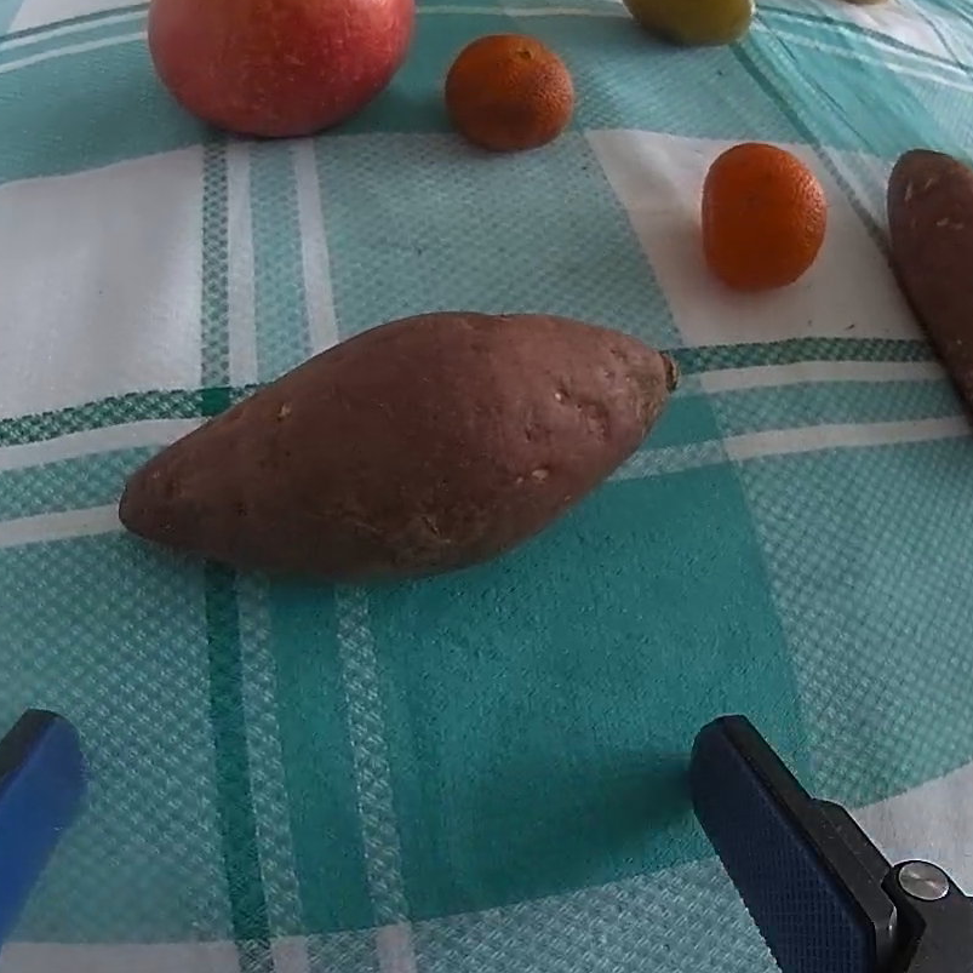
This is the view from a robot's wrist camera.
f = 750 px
Question: How about the large sweet potato at <402, 444>, does it exceed 5cm across?
Answer: Nope

Question: real length of the large sweet potato at <402, 444>, in centimetres? No need to be exact.
Answer: About 7cm

Question: From the camera, how far is the red apple at <278, 13>, in centimetres? No need to be exact.
Answer: About 13cm

Question: What's the depth to the large sweet potato at <402, 444>, in centimetres? No need to be exact.
Answer: About 10cm

